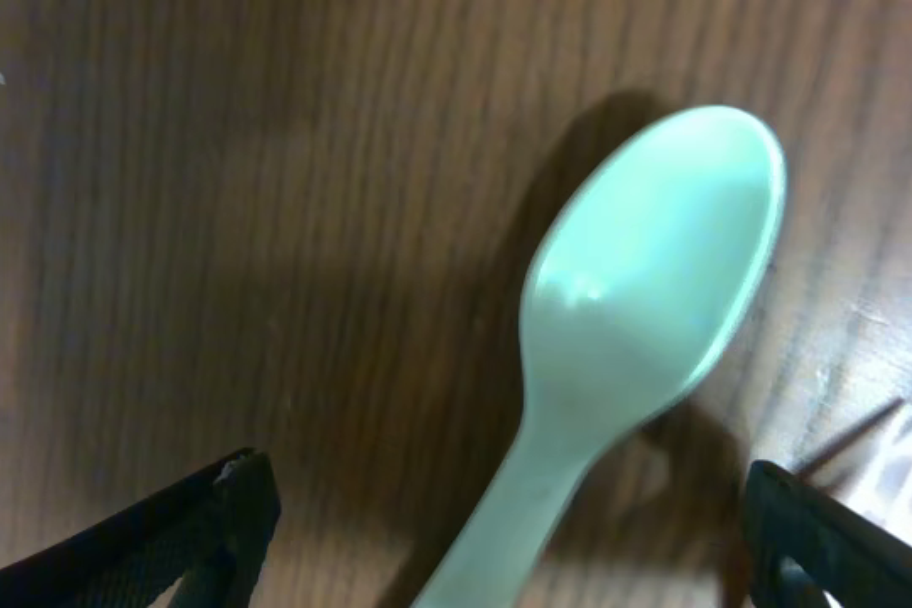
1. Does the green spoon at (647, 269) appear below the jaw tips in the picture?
no
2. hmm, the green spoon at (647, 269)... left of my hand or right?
right
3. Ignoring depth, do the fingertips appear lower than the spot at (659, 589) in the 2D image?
no
